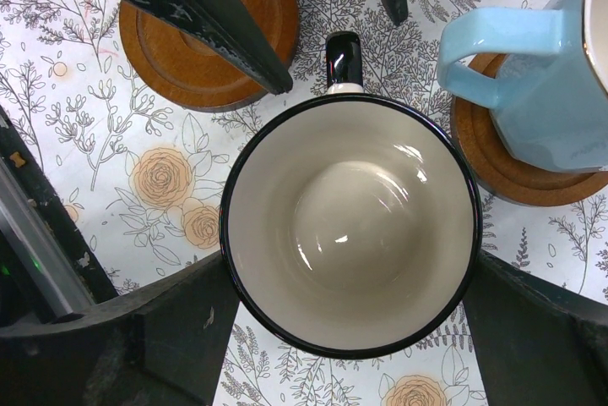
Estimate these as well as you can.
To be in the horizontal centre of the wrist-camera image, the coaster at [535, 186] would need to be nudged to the left.
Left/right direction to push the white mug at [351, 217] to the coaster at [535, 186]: right.
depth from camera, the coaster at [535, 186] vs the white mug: farther
